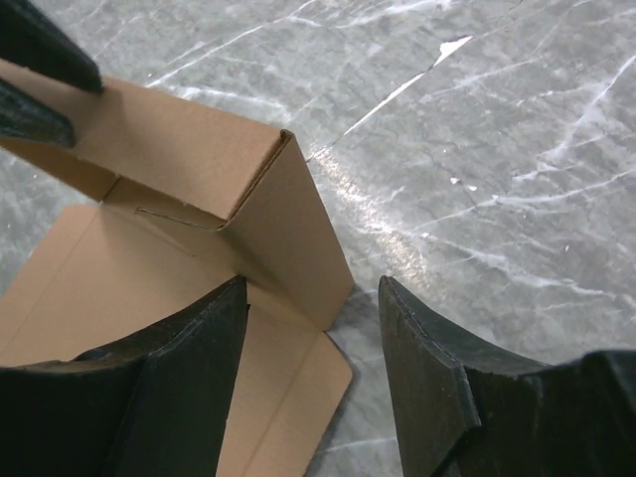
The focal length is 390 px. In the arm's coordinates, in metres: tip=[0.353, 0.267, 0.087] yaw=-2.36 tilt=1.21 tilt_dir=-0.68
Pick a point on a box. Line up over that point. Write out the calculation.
Box: at (204, 191)
Going straight down, the gripper lands at: (352, 310)
Error right in the image ≈ -0.011 m
Error up in the image ≈ 0.014 m
Image right, in the arm's axes = (cos(yaw), sin(yaw)) = (cos(-2.36), sin(-2.36)) = (-0.710, -0.704)
Image up, in the arm's axes = (-sin(yaw), cos(yaw)) = (0.704, -0.710)
Move = error right × image right + error up × image up = -0.011 × (-0.710, -0.704) + 0.014 × (0.704, -0.710) = (0.018, -0.002) m
New position = tip + move = (0.353, 0.267) + (0.018, -0.002) = (0.371, 0.265) m
Length of the move = √(0.018² + (-0.002)²) = 0.018 m
Lined up before moving (within 0.02 m)? 0.018 < 0.02, so yes
